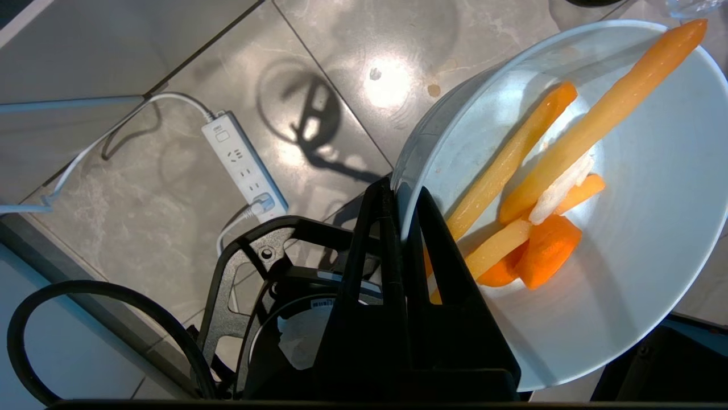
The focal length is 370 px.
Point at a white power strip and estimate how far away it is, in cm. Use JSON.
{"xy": [223, 132], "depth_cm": 64.4}
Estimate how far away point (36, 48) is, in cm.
28.6
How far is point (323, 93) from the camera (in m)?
0.67
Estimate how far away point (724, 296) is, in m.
0.92
